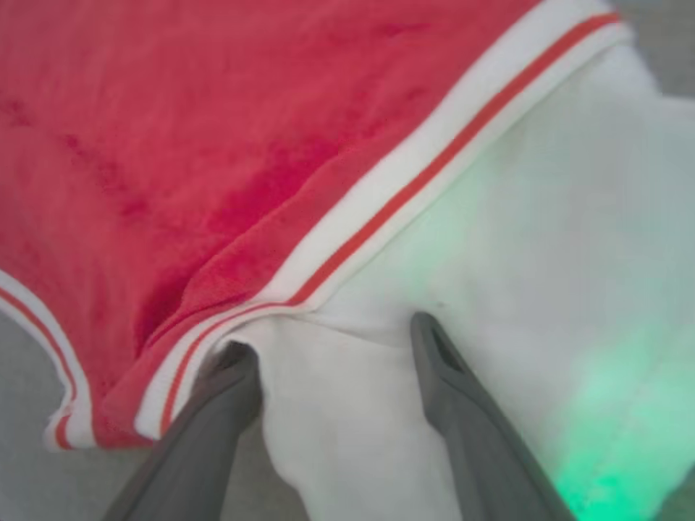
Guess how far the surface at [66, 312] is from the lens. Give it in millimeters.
128mm.
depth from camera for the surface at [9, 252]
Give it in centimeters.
I'd say 13.5cm.
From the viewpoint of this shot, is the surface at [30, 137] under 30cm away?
yes
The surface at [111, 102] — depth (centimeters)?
12.9cm, roughly.
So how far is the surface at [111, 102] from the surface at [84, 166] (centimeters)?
Roughly 2.6cm.
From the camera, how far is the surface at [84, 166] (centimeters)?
It's 13.0cm away.
